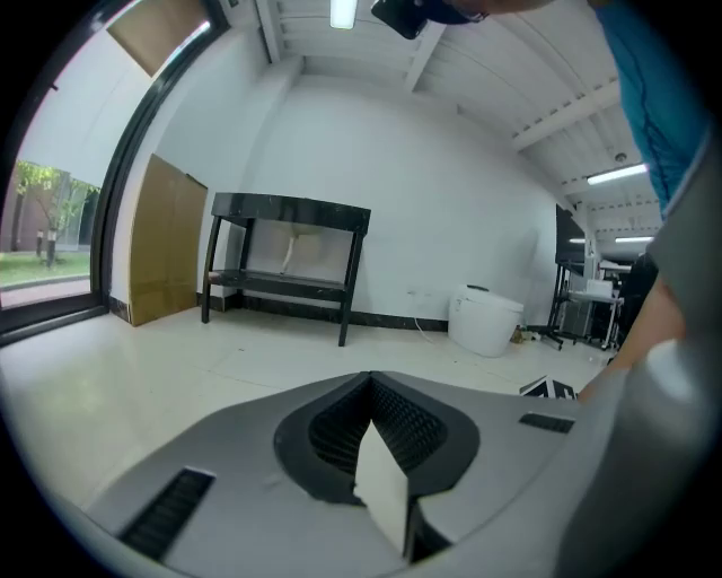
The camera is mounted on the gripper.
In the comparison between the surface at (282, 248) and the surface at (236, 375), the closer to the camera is the surface at (236, 375).
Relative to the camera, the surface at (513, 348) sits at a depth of 1.4 m.
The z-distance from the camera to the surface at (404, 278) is 1.6 m.
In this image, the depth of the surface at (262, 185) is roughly 1.3 m.
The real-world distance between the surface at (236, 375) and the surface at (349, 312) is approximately 0.7 m.
